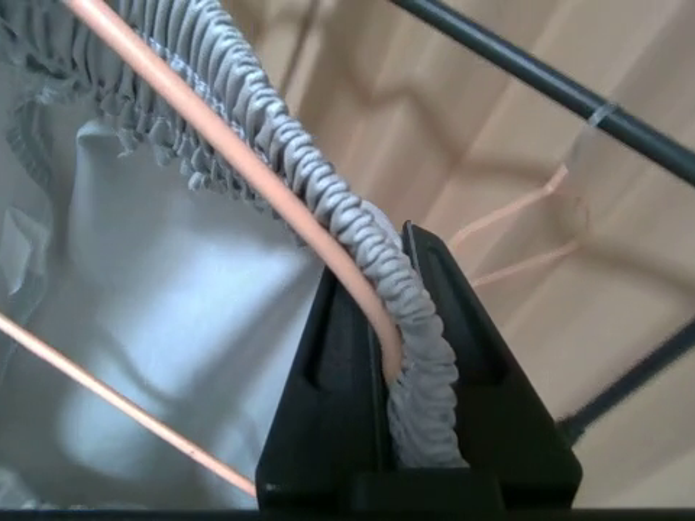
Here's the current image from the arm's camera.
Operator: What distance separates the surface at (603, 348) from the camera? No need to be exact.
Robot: ~698 millimeters
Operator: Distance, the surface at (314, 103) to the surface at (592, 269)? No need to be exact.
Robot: ~472 millimeters
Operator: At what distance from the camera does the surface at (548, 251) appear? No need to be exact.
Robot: ~674 millimeters
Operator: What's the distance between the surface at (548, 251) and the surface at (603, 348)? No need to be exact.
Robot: ~174 millimeters
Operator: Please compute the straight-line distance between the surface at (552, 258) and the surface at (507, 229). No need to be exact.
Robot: ~75 millimeters
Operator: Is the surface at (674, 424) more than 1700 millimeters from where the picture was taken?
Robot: No
